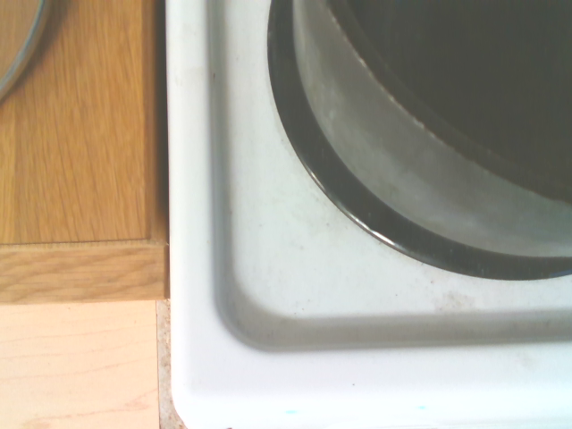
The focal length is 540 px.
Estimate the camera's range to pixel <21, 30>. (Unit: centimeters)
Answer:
It's 22.0 cm away.
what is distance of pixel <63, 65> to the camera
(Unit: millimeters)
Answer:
It's 214 mm away.
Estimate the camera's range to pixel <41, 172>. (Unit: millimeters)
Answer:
Somewhere near 211 mm.
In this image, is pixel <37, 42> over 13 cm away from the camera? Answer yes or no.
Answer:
yes
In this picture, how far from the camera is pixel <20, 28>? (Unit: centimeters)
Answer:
That's 22.0 cm.
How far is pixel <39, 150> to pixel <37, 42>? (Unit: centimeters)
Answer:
Somewhere around 4.3 cm.
